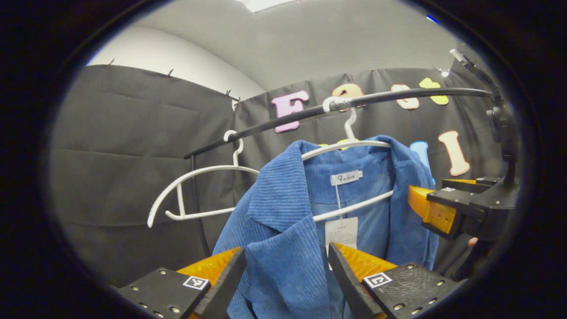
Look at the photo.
Tell me the distance from the camera to pixel (160, 218). Measure in meters. Just the number.
0.616
Work out how far pixel (236, 67) is from the camera's viewpoint. Measure in meters. Just the number.
2.244
Report the point-to-point distance between pixel (352, 185) and pixel (227, 101). Measure in meters. Just the number.
1.495
From where this photo was taken, how far away is pixel (227, 101), in meters? Just the number.
1.383
Seen from the camera, which is farther off, pixel (175, 157) or pixel (350, 78)?
pixel (350, 78)
